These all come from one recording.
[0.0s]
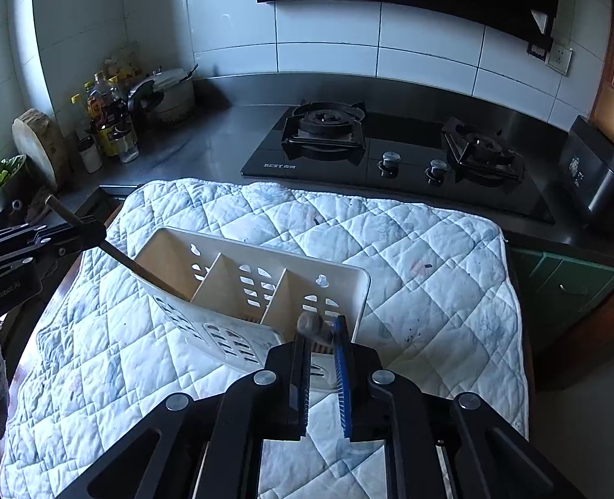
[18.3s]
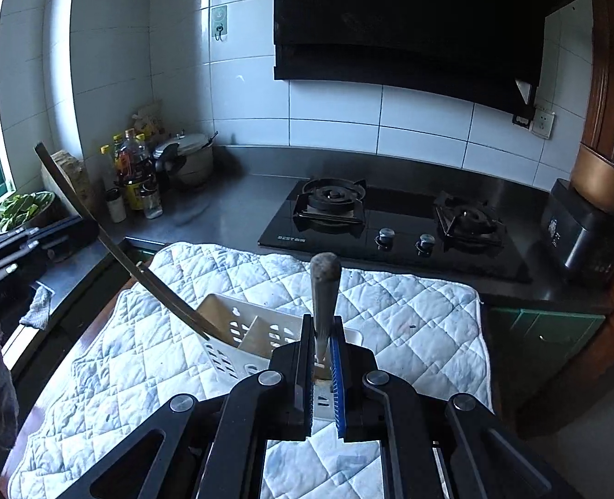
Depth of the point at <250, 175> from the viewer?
110.7 cm

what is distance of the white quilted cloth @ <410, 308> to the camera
50.5 cm

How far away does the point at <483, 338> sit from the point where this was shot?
43.4 cm

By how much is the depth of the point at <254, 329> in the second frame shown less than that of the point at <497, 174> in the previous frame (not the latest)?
25.2 cm

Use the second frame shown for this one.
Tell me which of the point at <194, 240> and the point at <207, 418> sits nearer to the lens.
the point at <207, 418>

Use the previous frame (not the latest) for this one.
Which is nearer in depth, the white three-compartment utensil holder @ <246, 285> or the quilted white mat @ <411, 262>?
the white three-compartment utensil holder

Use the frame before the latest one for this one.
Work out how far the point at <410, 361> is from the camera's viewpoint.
29.1 cm

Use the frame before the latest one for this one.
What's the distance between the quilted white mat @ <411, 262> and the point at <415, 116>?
66.3 cm

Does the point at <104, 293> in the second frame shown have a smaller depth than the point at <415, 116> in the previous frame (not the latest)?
yep

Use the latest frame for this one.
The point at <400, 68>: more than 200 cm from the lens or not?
nope

